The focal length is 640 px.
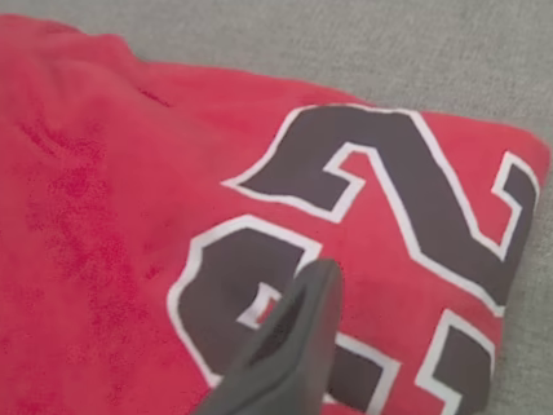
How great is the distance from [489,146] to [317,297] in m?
0.083

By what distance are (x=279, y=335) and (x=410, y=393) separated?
0.050 m

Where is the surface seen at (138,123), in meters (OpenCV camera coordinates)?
(-0.033, -0.021, 0.174)

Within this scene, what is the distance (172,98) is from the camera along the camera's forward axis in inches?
8.31

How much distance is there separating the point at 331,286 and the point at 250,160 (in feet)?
0.213

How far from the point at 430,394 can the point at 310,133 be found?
72 mm

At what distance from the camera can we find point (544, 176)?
0.552 ft

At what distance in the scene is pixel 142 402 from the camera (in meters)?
0.146

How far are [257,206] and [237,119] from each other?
0.040 meters

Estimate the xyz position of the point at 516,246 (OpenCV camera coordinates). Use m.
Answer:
(0.059, 0.010, 0.153)

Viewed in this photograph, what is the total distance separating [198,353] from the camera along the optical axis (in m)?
0.146

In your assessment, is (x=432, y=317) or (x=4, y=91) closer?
(x=432, y=317)

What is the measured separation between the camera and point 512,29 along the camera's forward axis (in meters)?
0.224

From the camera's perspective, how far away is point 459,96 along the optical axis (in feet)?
0.693

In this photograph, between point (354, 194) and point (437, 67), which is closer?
point (354, 194)

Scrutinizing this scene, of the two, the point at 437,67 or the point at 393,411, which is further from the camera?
the point at 437,67

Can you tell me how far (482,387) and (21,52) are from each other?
0.495 feet

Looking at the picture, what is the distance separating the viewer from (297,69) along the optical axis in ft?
0.791

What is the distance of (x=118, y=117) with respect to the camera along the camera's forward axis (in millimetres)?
177

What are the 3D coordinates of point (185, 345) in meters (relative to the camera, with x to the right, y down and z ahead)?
(-0.018, 0.029, 0.147)

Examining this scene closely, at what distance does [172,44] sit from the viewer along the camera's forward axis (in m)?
0.266
